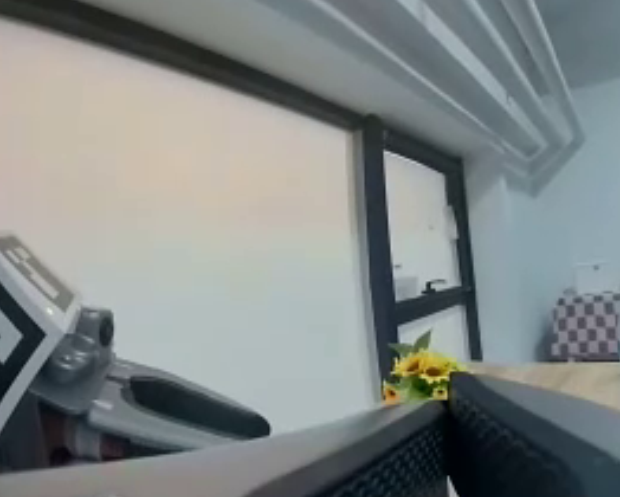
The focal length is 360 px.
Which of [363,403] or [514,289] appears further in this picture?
[514,289]

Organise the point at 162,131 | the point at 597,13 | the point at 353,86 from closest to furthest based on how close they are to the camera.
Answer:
the point at 162,131, the point at 353,86, the point at 597,13

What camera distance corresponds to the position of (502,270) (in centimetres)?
185.3

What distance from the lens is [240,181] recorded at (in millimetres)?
1139

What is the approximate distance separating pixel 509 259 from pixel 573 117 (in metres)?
1.056

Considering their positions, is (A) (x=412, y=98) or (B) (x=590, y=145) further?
(B) (x=590, y=145)

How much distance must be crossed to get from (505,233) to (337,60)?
54.45 inches

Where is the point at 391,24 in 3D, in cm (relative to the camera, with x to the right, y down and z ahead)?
(23.5, -78.2, 109.5)

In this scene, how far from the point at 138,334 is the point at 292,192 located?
0.645 metres

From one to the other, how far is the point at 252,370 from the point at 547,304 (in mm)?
2207

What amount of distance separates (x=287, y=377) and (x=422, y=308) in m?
0.778

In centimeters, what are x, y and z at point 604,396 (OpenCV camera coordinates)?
(64.7, 37.7, 60.8)

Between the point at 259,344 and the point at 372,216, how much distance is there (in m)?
0.664

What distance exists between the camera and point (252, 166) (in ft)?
3.815

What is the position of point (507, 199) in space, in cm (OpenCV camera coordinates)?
(115.1, -28.5, 186.8)

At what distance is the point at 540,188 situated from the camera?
2.287 meters

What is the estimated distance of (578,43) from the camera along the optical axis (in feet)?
6.443

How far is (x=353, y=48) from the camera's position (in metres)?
1.037

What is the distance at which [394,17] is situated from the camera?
41.61 inches

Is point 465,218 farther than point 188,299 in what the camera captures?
Yes

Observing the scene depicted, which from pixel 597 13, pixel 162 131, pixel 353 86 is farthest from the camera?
pixel 597 13

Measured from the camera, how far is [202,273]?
3.456 ft

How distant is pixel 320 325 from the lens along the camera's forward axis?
1.330 meters
